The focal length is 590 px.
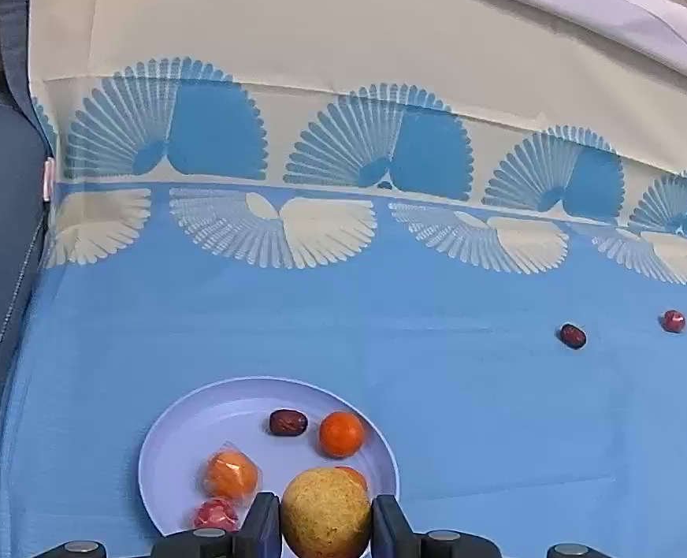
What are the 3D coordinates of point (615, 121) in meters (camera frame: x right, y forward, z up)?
(0.449, 0.882, 0.275)

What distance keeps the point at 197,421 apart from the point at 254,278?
0.24 metres

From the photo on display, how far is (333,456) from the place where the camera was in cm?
47.1

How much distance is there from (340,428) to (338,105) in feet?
1.56

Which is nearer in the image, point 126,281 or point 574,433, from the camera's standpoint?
point 574,433

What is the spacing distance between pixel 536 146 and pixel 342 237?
1.176 ft

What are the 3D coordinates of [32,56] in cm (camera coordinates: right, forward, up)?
(-39.6, 64.9, 30.4)

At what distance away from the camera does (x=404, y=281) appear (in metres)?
0.72

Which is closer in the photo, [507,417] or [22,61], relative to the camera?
[507,417]

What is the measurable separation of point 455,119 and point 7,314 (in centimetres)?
64.4

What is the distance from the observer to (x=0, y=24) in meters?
0.62

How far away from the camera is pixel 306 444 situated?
1.584 ft

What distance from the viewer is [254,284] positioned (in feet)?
2.21

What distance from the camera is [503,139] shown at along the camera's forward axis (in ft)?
2.82

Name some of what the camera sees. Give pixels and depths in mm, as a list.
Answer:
- yellow-brown round fruit (326,516): 128 mm
- oranges (341,433): 470 mm
- pale blue plate (181,437): 458 mm

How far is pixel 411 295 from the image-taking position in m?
0.70

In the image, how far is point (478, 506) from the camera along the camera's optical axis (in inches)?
18.04

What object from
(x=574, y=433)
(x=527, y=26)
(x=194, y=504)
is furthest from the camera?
(x=527, y=26)
